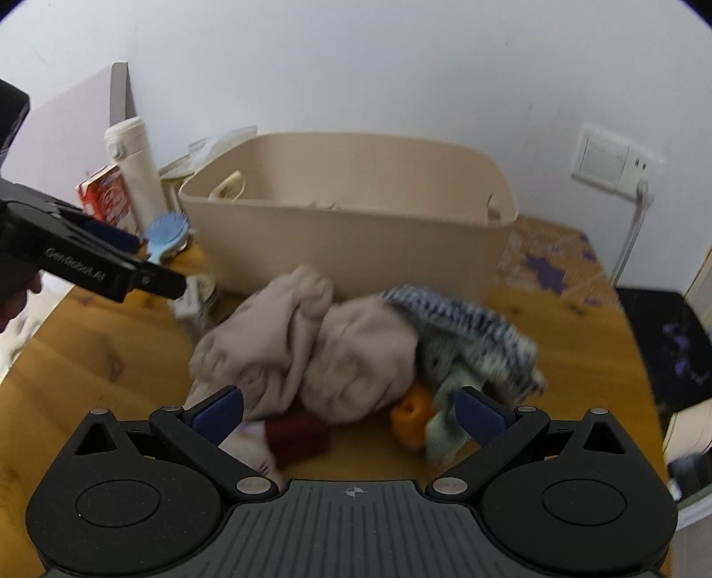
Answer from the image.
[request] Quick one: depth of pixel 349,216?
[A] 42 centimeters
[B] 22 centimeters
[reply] [B] 22 centimeters
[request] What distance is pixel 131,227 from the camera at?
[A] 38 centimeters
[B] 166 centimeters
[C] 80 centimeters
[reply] [A] 38 centimeters
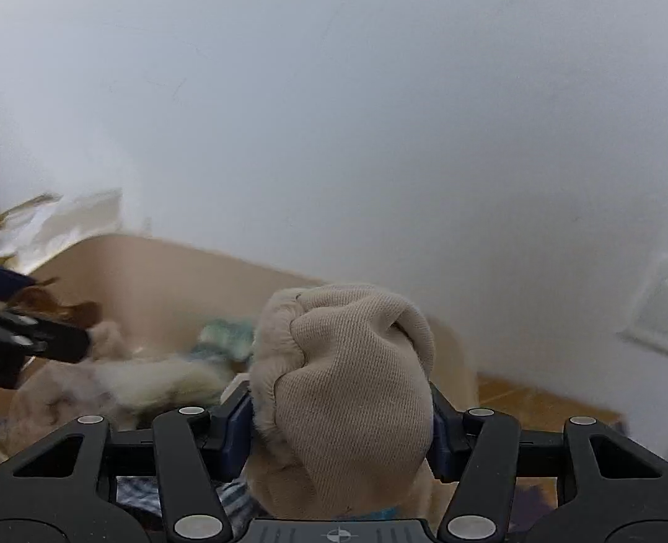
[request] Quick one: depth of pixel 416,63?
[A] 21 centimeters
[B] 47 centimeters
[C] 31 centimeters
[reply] [C] 31 centimeters
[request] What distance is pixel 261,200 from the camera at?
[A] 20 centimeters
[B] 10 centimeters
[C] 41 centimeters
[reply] [C] 41 centimeters
